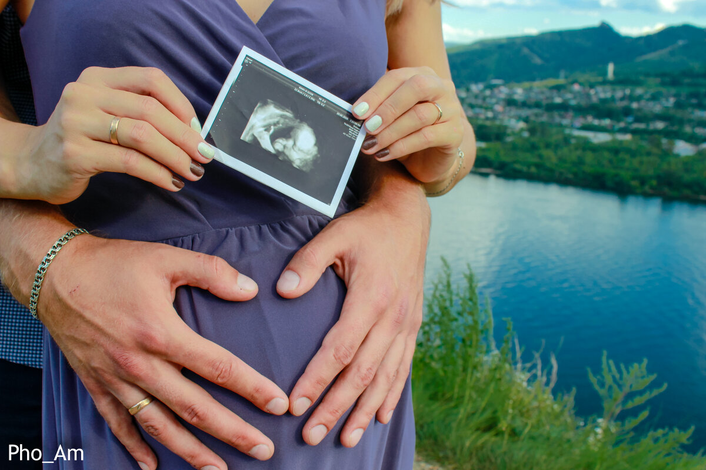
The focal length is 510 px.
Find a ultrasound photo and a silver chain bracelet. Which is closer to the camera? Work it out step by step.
Ultrasound photo: at (283, 131), depth: about 38.6 cm
Silver chain bracelet: at (46, 264), depth: about 34.5 cm
Comparison: 34.5 < 38.6
Closer to the camera: silver chain bracelet
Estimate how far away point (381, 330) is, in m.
0.393
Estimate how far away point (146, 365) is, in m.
0.327
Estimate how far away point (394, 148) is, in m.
0.411
